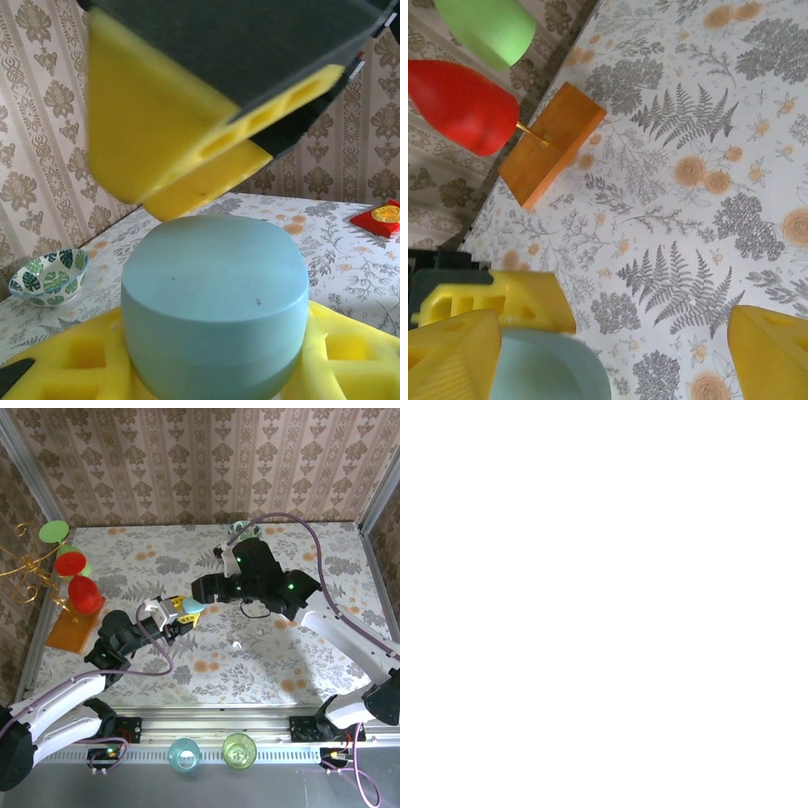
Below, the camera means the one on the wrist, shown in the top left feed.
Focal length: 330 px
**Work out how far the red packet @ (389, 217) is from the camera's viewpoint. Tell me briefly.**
56.6 cm, roughly.

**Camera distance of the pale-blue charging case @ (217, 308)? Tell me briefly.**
I'd say 5.9 cm.

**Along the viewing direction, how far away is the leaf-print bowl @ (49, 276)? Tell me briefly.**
Depth: 57.2 cm.

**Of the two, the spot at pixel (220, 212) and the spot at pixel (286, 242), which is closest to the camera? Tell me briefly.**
The closer one is the spot at pixel (286, 242).

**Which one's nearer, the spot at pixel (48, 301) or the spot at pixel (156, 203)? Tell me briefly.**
The spot at pixel (156, 203).

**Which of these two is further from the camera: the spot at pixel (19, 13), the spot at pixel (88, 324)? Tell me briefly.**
Farther: the spot at pixel (19, 13)

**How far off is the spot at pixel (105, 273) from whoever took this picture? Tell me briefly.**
59.5 cm, roughly.

